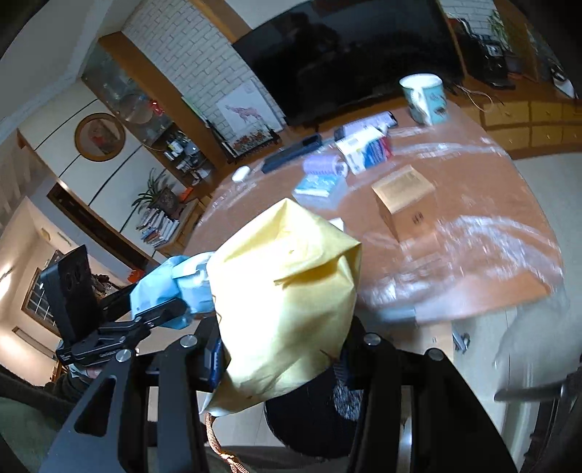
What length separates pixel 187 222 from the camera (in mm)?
1732

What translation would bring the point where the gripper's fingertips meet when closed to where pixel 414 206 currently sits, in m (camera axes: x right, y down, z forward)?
(0.134, -0.076, 0.065)

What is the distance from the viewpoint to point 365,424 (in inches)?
1.64

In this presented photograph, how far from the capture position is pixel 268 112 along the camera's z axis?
1.58 m

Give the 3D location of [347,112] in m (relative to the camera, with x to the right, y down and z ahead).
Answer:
(0.429, -0.847, 1.210)

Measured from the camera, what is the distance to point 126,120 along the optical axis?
1551mm

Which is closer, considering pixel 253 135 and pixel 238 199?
pixel 238 199

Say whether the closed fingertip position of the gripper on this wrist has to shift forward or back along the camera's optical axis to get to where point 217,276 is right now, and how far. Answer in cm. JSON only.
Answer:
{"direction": "back", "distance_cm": 4.5}

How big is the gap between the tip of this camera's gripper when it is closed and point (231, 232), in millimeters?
340

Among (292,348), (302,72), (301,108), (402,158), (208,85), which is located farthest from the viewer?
(208,85)

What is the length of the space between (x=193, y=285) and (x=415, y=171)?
0.823ft

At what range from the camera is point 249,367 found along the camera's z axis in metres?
0.07

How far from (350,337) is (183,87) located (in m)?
2.18

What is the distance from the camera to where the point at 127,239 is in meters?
1.56

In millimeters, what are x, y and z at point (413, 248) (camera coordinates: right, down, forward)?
(145, 4, 214)

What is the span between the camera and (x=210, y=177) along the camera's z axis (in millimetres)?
1957

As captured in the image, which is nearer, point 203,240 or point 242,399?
point 242,399

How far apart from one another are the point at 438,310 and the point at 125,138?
2433 millimetres

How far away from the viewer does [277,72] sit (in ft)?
3.40

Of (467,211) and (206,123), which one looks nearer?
(467,211)

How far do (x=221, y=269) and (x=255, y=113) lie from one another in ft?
6.17

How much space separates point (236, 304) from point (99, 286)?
12.417ft

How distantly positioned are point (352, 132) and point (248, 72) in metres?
1.51

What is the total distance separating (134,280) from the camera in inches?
107.79

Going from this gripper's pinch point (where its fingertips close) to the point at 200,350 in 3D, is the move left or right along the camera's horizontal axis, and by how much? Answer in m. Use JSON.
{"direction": "left", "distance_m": 0.032}

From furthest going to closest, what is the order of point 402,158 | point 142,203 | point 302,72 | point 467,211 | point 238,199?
1. point 142,203
2. point 302,72
3. point 238,199
4. point 402,158
5. point 467,211

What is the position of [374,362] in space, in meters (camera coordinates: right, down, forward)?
(0.032, 0.041, 0.065)
